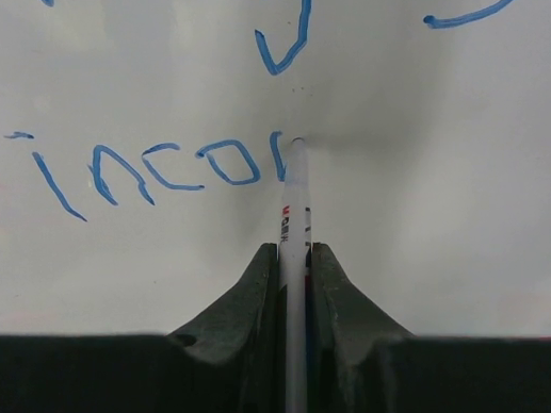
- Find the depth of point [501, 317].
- I'd estimate 26.8 centimetres.
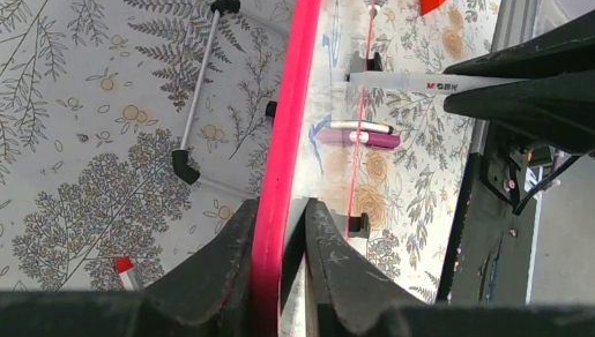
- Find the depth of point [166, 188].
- I'd estimate 33.8 centimetres.
